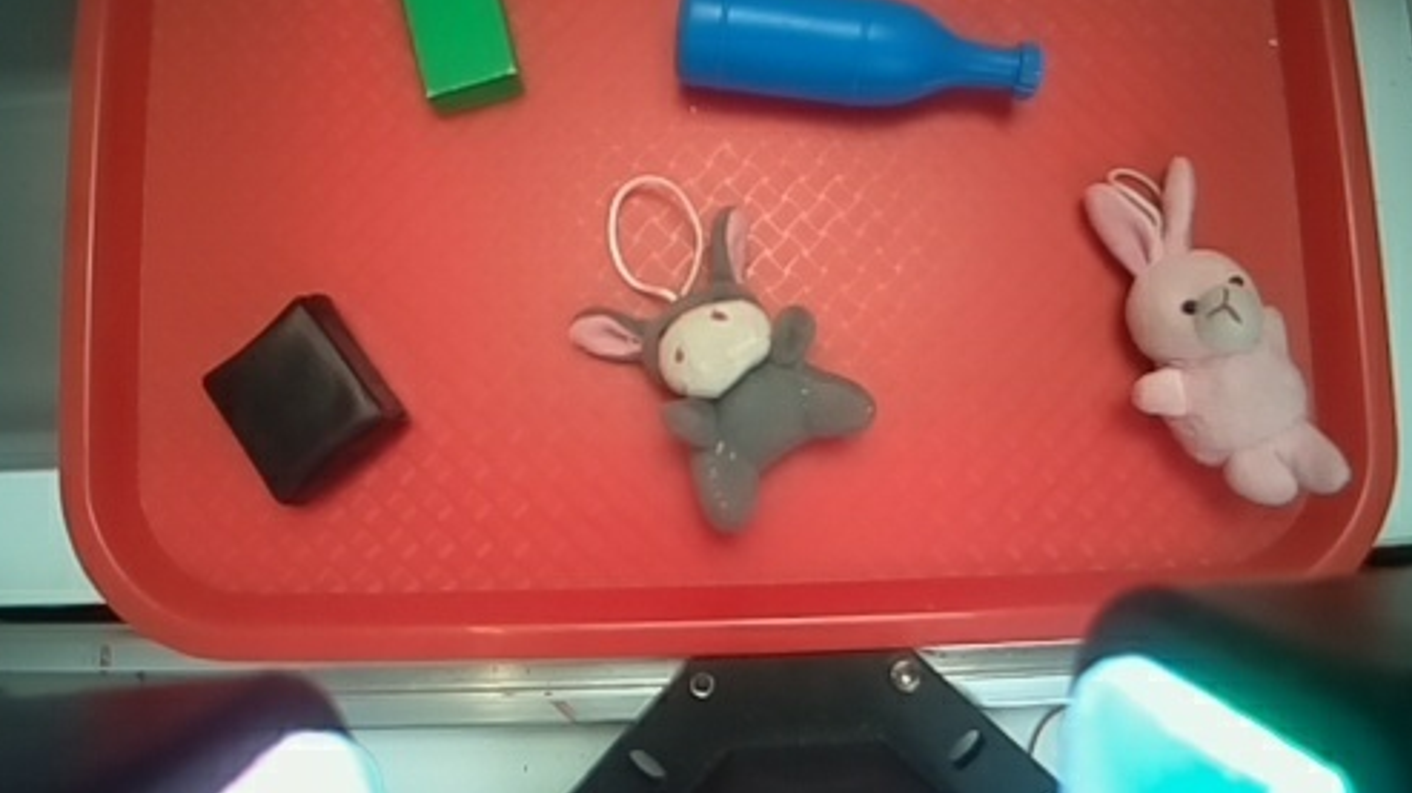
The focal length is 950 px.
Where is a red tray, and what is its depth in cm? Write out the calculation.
Pixel: (726, 588)
Opposite edges: (71, 202), (1365, 160)
Size in the image = √((1365 - 71)² + (202 - 160)²) = 1295 px
Real size ≈ 41.9 cm
Depth = focal length × real size / size in the image = 950 × 41.9 / 1295 = 30.7 cm
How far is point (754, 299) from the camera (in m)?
0.284
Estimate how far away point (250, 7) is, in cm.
30.5
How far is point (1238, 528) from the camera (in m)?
0.303
